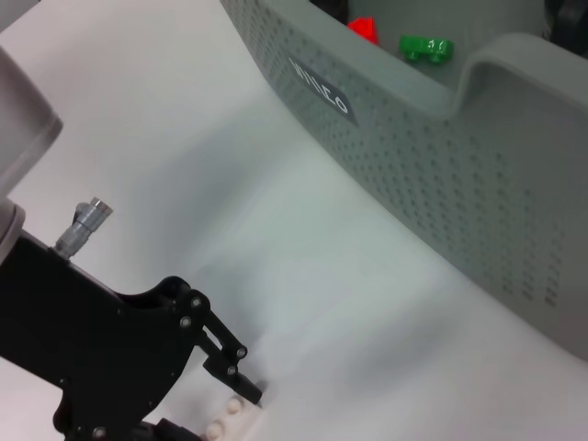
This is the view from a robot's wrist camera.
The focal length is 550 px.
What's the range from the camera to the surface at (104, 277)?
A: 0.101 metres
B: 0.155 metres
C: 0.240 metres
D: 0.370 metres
D

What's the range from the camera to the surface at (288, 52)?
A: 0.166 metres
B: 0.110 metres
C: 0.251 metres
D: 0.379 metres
C

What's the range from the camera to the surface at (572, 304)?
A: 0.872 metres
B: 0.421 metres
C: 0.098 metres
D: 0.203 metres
D

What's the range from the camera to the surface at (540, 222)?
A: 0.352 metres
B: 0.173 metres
B

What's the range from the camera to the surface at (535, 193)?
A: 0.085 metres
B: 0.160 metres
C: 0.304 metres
B

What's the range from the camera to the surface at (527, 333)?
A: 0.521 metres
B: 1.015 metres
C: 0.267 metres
C

